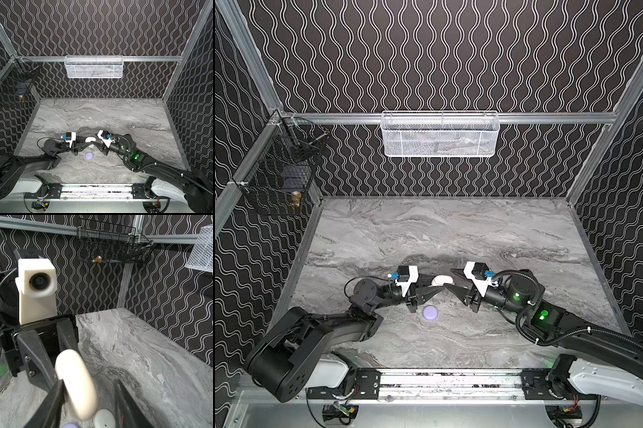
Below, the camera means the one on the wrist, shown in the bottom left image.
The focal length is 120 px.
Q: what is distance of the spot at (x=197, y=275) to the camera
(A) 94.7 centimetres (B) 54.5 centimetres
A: B
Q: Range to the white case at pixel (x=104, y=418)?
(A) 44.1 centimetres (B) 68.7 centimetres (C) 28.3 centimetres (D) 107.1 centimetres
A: C
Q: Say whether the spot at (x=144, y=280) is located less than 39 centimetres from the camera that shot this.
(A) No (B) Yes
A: A
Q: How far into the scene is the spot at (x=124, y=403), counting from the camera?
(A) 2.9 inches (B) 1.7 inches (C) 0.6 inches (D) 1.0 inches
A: A
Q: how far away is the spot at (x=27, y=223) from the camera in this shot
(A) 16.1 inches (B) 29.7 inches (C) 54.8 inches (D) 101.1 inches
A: A
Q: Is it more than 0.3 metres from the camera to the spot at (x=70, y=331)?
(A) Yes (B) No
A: B
